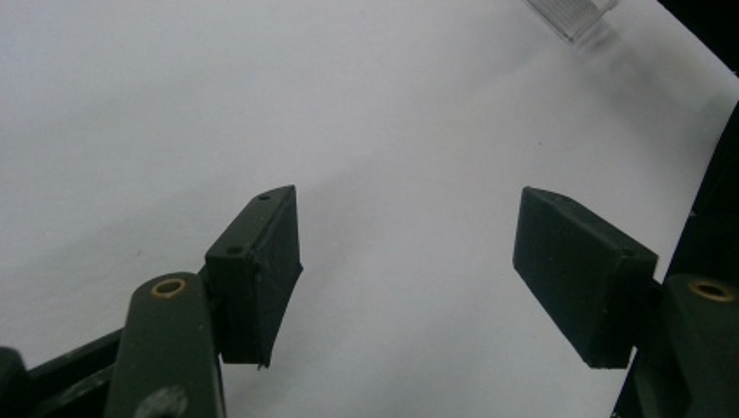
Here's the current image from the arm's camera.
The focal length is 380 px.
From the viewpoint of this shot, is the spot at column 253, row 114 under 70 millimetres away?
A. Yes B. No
B. No
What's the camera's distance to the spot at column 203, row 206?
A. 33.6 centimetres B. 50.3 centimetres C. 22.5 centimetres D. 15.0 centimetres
D. 15.0 centimetres
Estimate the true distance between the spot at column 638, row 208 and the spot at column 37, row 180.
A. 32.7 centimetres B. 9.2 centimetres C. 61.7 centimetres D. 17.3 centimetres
A. 32.7 centimetres
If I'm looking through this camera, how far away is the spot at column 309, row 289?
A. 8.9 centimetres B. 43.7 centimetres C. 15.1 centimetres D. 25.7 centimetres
C. 15.1 centimetres
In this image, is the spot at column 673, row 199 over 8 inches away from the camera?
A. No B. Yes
B. Yes
